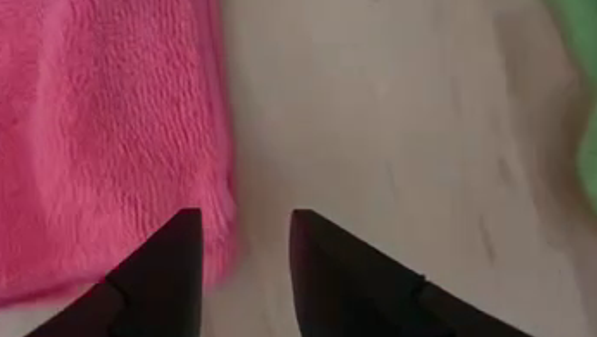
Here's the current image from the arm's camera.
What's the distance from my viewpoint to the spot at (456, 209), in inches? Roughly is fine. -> About 7 inches from the camera.
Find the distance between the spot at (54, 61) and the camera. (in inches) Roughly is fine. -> Looks like 7 inches.
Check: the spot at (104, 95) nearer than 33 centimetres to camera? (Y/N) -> Y
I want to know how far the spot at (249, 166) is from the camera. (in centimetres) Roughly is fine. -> Roughly 19 centimetres.
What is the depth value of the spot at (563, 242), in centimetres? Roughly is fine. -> The camera is 19 centimetres from the spot at (563, 242).
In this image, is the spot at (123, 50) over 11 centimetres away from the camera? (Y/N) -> Y
